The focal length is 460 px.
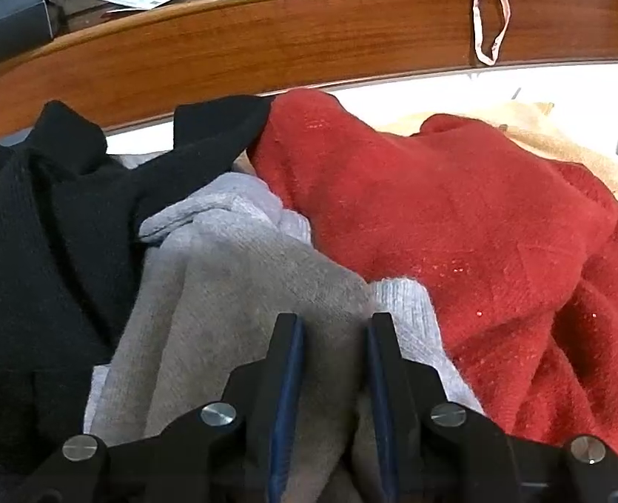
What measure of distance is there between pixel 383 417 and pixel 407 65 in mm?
438

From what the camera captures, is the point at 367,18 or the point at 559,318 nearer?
the point at 559,318

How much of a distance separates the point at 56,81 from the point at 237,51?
192 millimetres

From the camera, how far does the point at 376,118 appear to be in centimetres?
48.2

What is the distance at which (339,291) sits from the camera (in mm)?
122

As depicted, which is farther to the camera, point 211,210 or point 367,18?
point 367,18

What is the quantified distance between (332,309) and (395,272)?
0.253ft

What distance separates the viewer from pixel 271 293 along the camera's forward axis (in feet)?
0.406

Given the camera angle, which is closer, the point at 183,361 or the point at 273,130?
the point at 183,361

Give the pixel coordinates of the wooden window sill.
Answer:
(291, 43)

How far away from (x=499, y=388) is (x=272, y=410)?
99 mm

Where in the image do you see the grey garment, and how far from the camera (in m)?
(240, 280), 0.129 m

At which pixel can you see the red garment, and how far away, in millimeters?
[514, 243], 181 millimeters

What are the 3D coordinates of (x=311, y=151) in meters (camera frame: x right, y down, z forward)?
(0.002, -0.061, 0.276)

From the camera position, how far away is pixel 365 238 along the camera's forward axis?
0.211m

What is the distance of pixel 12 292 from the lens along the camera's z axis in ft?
0.461

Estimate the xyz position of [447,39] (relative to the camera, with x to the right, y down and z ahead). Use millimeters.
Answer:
(146, -223, 432)

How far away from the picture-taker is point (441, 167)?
0.243 m

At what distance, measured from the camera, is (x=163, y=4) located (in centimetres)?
39.5

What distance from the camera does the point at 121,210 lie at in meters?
0.180
